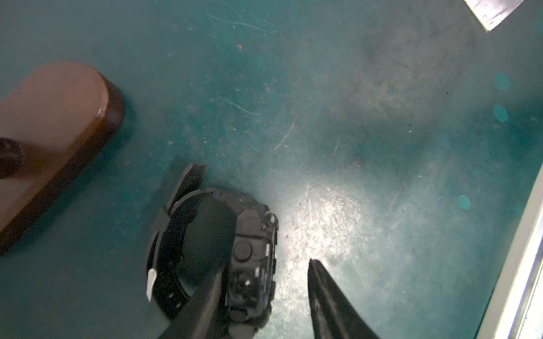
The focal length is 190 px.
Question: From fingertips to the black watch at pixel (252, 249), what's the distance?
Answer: 2.7 cm

